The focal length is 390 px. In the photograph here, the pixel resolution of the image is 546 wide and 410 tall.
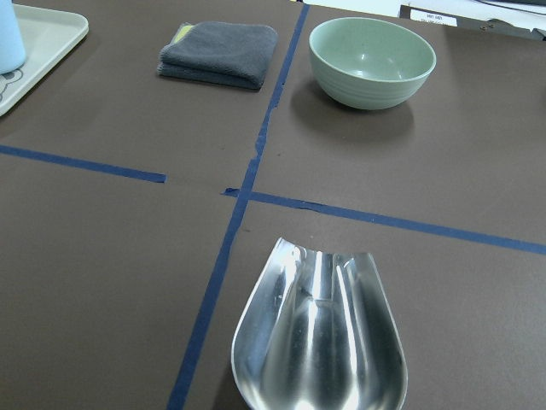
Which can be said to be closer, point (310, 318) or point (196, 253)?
point (310, 318)

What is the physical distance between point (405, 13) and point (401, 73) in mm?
322

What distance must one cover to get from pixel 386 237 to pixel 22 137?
347 millimetres

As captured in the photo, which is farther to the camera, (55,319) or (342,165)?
(342,165)

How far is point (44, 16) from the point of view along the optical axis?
50.8cm

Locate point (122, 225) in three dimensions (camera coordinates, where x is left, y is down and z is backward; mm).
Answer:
(122, 18, -317)

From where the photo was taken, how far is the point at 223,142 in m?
0.389

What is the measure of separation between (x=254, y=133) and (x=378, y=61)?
182mm

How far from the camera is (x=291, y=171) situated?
14.61 inches

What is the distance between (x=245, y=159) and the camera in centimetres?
37.7

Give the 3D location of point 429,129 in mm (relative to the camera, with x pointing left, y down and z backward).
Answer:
(-168, -80, -426)

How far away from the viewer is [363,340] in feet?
0.870

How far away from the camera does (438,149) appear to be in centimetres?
40.6

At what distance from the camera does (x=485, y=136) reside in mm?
426

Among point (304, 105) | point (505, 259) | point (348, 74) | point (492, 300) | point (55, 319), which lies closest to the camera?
point (55, 319)

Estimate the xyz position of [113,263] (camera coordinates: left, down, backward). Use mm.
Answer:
(120, 45, -295)

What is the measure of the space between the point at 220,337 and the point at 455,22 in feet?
2.216

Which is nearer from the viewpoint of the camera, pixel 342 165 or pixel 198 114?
pixel 342 165

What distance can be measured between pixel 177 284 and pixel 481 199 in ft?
0.923

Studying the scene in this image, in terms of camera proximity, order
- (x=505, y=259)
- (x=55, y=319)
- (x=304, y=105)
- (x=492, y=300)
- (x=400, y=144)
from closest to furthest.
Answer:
(x=55, y=319) → (x=492, y=300) → (x=505, y=259) → (x=400, y=144) → (x=304, y=105)

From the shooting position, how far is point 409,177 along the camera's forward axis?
0.377m

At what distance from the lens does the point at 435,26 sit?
58.8cm

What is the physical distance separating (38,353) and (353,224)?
0.246 m
